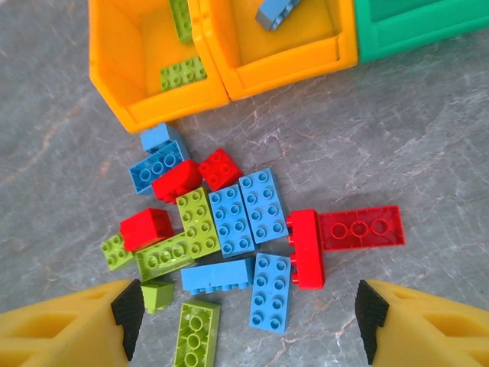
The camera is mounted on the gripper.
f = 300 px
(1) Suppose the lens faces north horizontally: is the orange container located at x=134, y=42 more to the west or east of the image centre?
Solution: west
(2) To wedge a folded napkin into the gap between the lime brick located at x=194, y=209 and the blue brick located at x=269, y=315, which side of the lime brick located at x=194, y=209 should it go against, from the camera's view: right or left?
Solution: right
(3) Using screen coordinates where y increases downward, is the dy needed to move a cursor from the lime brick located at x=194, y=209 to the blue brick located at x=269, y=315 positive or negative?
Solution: positive
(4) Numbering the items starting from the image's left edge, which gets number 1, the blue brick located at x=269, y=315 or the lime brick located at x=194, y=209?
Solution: the lime brick
